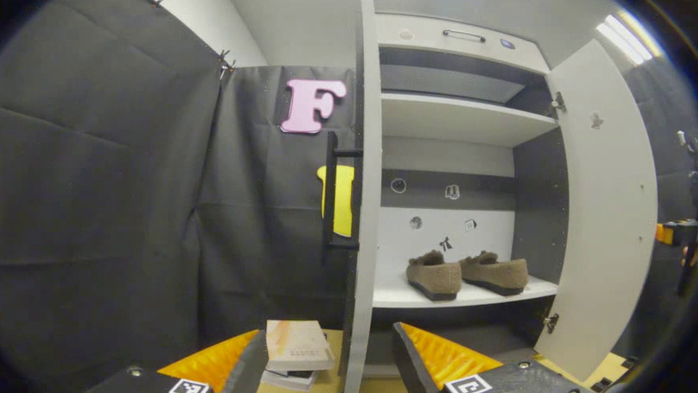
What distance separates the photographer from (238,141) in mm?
1028

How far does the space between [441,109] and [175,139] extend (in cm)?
93.2

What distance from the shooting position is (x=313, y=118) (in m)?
1.078

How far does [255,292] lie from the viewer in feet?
3.238

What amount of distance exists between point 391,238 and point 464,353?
0.639 meters

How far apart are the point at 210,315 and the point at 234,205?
0.629 metres

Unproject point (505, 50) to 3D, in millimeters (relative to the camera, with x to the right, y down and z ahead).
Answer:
(415, -422, 462)

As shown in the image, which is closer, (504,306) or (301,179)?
(504,306)

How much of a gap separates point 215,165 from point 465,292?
3.506 feet

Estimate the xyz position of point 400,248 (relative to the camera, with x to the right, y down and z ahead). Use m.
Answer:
(0.155, 0.174, 0.728)

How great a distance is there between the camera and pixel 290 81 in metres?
1.074

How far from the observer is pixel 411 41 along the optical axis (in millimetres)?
517

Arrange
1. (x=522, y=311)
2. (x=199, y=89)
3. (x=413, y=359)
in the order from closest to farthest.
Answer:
1. (x=413, y=359)
2. (x=522, y=311)
3. (x=199, y=89)

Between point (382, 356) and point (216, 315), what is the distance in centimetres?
84.6

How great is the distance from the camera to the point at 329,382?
0.614 m

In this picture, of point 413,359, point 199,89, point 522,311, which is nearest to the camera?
point 413,359

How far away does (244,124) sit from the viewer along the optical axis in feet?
3.413

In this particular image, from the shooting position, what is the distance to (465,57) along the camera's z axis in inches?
20.38

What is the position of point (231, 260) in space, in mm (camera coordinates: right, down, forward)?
(-501, 312, 985)

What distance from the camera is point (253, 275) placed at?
0.990 metres

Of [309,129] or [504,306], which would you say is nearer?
[504,306]

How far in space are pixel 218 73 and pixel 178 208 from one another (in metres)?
0.801
